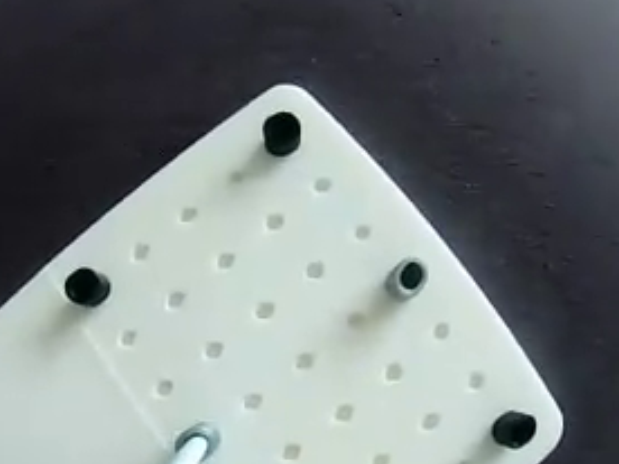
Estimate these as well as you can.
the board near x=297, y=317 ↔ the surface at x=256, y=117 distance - 0.071m
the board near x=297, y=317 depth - 0.147m
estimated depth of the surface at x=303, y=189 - 0.159m
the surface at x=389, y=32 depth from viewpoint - 0.187m
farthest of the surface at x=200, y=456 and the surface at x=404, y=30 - the surface at x=404, y=30
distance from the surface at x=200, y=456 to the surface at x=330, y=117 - 0.121m
